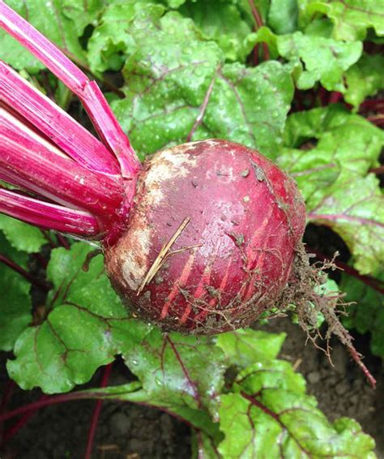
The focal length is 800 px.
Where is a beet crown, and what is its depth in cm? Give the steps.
Position in the image: (207, 237)
Edge pixels: (144, 316), (269, 160)
Span in the image = sqrt((269 - 144)^2 + (316 - 160)^2) = 200 px
True span: about 7.8 cm
Depth = focal length * true span / span in the image = 800 * 7.8 / 200 = 31.2 cm
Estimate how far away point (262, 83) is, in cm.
37.0
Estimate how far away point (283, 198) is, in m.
0.324
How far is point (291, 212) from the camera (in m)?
0.327
